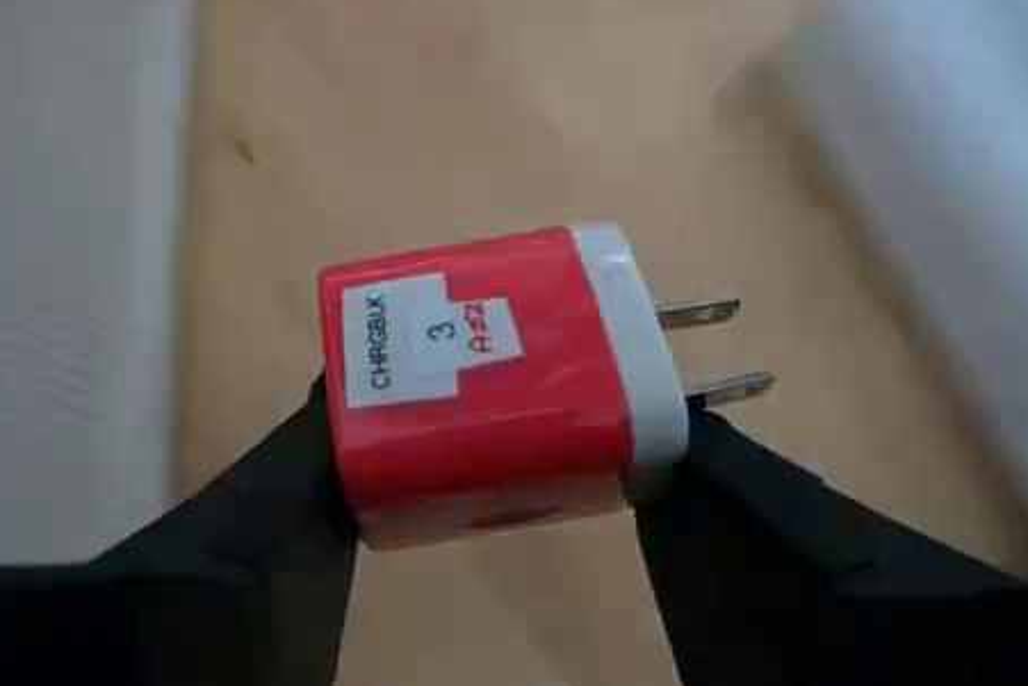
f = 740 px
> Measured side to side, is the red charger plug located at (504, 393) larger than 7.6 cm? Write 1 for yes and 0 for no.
0
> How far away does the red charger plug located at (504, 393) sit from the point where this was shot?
0.080 m
